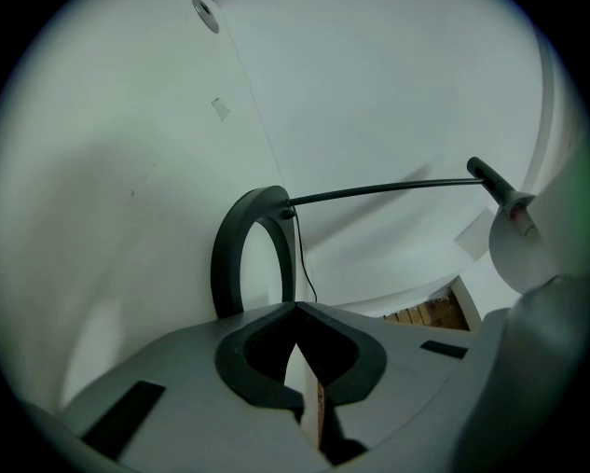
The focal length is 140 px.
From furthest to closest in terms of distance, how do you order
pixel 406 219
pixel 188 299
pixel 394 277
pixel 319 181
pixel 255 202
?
pixel 394 277
pixel 406 219
pixel 319 181
pixel 255 202
pixel 188 299

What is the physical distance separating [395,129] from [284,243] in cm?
31.2

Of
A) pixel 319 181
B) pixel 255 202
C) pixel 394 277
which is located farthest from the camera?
pixel 394 277

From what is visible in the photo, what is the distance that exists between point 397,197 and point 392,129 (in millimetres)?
168

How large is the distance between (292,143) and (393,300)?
0.59 meters

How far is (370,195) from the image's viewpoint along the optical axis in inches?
12.24

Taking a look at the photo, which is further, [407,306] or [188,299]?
[407,306]

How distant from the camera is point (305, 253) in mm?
446

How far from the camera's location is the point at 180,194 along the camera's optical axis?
0.200 ft

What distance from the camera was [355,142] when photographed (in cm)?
23.2

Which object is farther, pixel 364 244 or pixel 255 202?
pixel 364 244

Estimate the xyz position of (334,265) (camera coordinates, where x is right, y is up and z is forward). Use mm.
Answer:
(142, -105, 493)

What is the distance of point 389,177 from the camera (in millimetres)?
277

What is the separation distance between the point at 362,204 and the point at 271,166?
0.24m

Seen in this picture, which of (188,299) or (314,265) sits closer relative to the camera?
(188,299)

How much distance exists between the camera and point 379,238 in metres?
0.41

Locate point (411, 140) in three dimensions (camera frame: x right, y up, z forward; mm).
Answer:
(250, 205, 213)

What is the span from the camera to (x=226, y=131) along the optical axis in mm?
102

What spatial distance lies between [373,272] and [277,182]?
1.434 ft

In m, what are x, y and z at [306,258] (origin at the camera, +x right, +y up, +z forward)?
(0.035, -0.070, 0.432)

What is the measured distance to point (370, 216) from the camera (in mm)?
353

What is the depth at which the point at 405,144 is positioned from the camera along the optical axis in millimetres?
221

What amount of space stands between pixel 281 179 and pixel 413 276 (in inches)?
20.72
